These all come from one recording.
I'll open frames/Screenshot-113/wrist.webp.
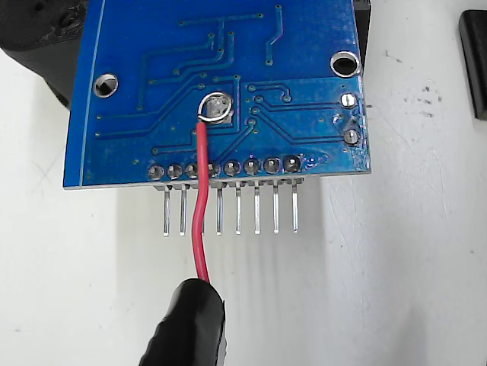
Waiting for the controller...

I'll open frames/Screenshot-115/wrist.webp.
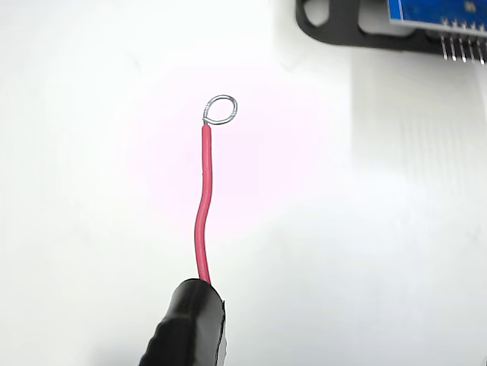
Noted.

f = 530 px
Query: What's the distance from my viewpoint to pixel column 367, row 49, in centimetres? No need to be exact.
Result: 35 centimetres
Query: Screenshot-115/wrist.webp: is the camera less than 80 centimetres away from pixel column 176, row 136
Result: yes
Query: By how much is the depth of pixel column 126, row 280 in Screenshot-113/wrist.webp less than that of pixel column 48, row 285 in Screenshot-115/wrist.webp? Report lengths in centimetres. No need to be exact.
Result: 7 centimetres
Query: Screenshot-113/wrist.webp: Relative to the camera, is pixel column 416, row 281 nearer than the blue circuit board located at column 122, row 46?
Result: no
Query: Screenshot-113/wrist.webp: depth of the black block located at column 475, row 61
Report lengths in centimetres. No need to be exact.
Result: 21 centimetres
